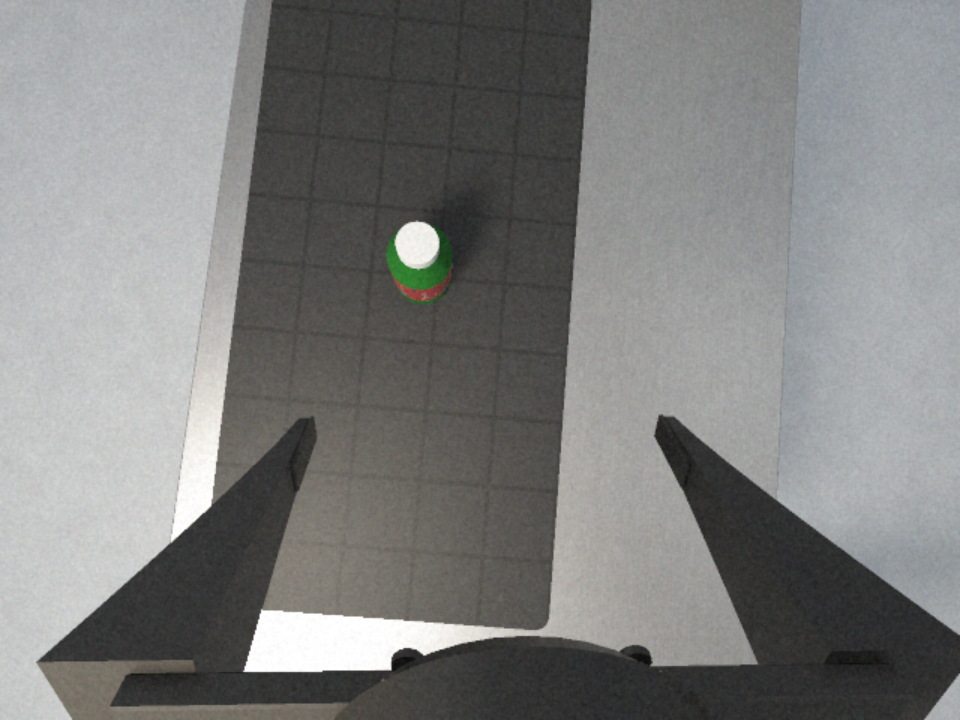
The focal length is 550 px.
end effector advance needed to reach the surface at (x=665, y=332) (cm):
29.2
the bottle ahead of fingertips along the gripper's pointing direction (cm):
22.7
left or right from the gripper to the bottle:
left
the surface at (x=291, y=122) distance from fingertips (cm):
42.2
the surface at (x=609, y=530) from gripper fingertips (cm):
34.4
